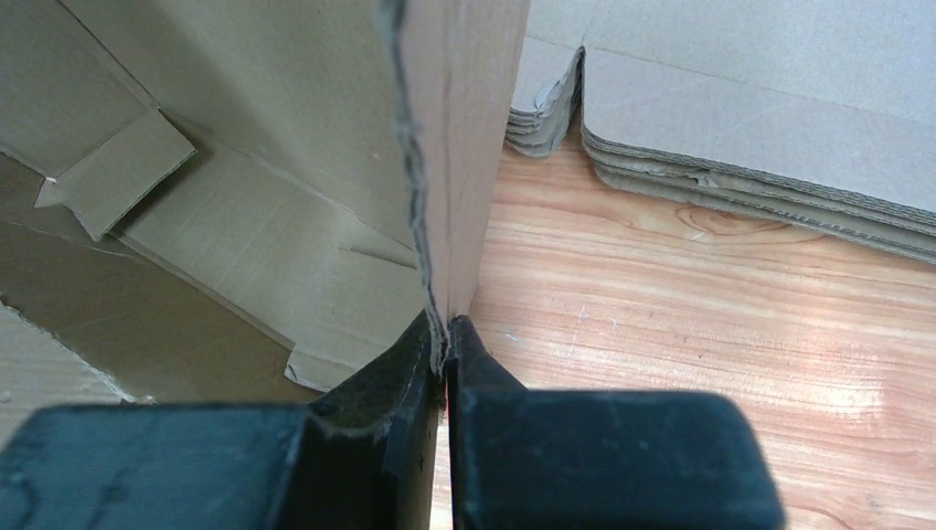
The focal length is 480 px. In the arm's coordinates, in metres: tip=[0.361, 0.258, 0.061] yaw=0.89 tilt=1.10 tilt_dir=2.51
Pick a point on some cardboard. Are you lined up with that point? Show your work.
Cardboard: at (720, 96)
Going straight down, the gripper lands at: (461, 331)
Error right in the image ~ 0.105 m
Error up in the image ~ 0.089 m
Image right, in the arm's axes = (cos(yaw), sin(yaw)) = (cos(0.89), sin(0.89)) = (0.629, 0.777)
Image up, in the arm's axes = (-sin(yaw), cos(yaw)) = (-0.777, 0.629)
Move = error right * image right + error up * image up = 0.105 * (0.629, 0.777) + 0.089 * (-0.777, 0.629) = (-0.003, 0.138) m
New position = tip + move = (0.361, 0.258) + (-0.003, 0.138) = (0.358, 0.396) m
Length of the move = sqrt((-0.003)**2 + 0.138**2) = 0.138 m
Lined up (within 0.02 m)? 0.138 >= 0.02, so no
